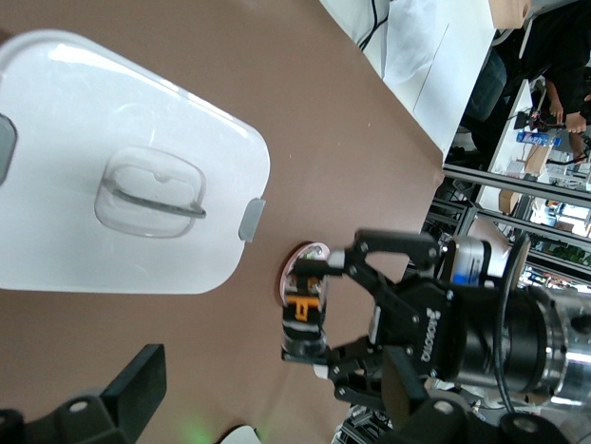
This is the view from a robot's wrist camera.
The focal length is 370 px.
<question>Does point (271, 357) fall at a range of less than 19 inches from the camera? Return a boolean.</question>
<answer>False</answer>
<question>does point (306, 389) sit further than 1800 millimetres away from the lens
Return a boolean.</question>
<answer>False</answer>
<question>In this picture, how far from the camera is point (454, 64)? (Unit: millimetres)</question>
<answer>Approximately 1208 millimetres.</answer>
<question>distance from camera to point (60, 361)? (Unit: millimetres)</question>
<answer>Approximately 541 millimetres.</answer>
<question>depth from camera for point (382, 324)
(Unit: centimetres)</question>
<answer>Approximately 23.6 centimetres.</answer>
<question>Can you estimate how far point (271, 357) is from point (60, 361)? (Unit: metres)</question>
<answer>Approximately 0.514 metres.</answer>
